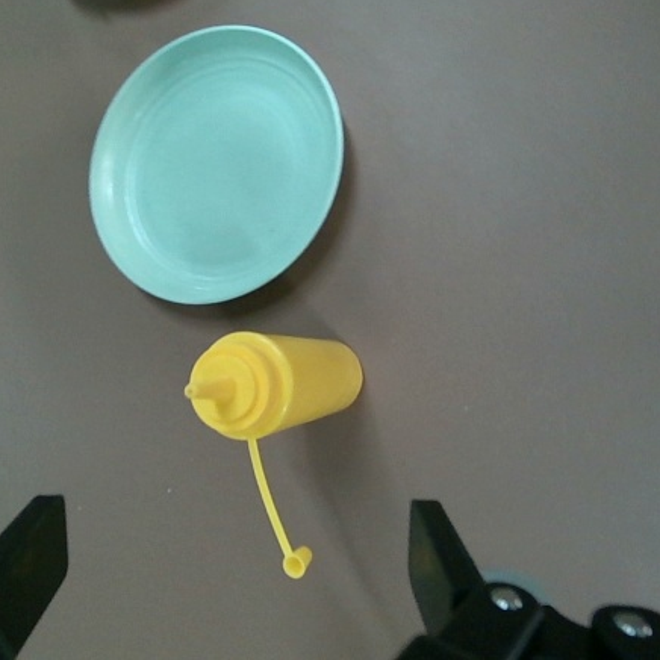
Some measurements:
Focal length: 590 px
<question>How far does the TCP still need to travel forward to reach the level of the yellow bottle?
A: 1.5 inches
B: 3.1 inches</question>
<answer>B</answer>
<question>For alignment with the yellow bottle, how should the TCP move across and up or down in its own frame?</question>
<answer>right by 0.0 inches; up by 0.6 inches</answer>
